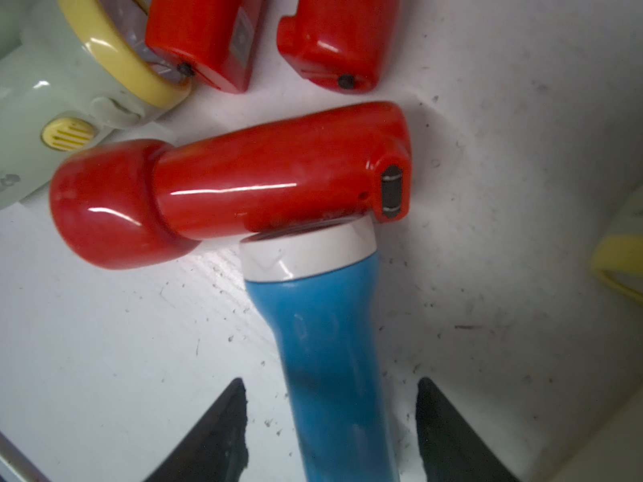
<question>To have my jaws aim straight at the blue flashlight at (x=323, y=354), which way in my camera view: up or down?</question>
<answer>up</answer>
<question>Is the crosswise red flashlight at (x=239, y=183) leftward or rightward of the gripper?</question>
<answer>left</answer>
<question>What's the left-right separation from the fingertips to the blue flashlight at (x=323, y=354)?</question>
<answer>0.3 centimeters left</answer>
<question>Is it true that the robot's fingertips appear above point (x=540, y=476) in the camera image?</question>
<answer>yes</answer>
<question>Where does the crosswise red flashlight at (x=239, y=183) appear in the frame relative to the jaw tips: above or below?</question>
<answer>above</answer>
